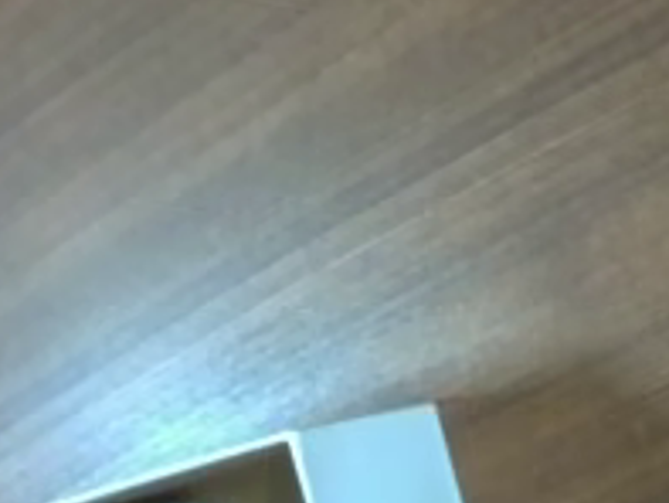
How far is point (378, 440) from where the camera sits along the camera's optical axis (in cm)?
41.1

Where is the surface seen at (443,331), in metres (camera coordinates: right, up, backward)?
(0.046, -0.032, -0.457)

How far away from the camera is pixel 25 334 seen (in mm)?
575

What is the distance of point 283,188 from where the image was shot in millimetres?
501

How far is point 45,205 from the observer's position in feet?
1.88

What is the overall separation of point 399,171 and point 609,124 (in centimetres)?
9.5

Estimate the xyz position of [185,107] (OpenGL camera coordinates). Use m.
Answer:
(-0.068, 0.068, -0.531)

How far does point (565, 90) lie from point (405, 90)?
72 millimetres

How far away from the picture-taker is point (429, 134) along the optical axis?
0.46 meters

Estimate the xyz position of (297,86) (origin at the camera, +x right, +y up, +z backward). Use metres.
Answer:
(-0.015, 0.074, -0.499)

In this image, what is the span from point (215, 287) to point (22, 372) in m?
0.12

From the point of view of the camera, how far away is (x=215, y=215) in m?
0.52

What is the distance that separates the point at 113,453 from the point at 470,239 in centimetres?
20.4

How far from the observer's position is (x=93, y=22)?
1.850 ft

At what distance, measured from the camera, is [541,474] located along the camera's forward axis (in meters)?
0.43

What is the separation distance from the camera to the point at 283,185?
50.0cm

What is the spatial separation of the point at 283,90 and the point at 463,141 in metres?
0.09
